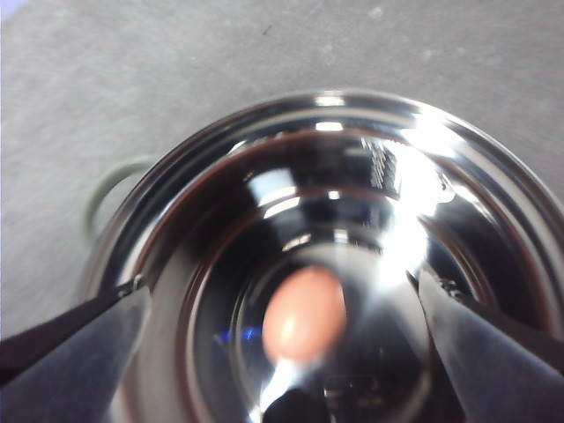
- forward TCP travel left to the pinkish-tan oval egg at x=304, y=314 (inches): 3
